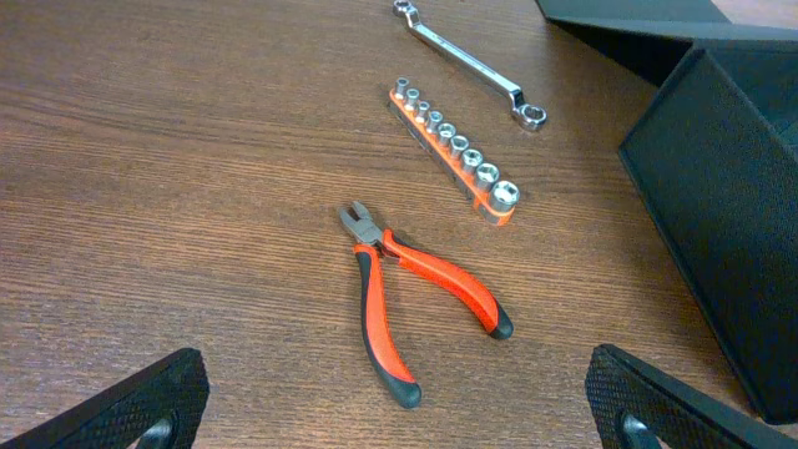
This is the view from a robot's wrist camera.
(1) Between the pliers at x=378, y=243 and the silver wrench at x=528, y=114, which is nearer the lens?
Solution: pliers
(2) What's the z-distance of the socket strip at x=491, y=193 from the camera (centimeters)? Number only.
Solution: 23.1
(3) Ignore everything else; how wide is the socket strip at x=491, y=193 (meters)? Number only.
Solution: 0.021
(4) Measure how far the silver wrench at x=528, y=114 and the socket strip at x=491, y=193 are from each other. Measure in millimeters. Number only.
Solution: 94
